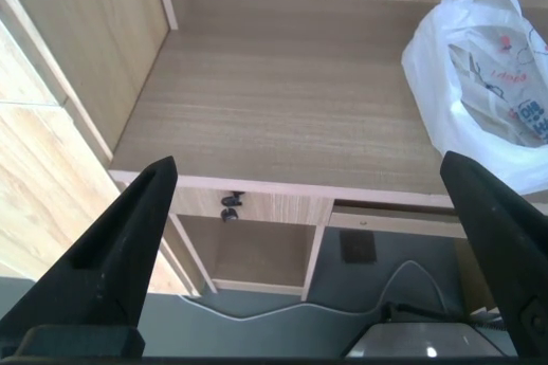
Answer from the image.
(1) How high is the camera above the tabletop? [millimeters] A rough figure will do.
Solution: 382 millimetres
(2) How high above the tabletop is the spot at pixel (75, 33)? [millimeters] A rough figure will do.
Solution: 152 millimetres
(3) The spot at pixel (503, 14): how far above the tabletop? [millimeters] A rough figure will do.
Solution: 84 millimetres
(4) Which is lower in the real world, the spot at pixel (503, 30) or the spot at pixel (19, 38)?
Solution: the spot at pixel (503, 30)
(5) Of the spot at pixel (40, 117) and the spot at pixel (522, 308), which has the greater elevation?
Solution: the spot at pixel (522, 308)
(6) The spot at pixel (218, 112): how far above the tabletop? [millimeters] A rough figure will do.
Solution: 0 millimetres
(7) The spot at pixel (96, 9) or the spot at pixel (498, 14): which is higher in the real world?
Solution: the spot at pixel (96, 9)
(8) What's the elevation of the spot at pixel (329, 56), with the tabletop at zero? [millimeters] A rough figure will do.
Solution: 0 millimetres
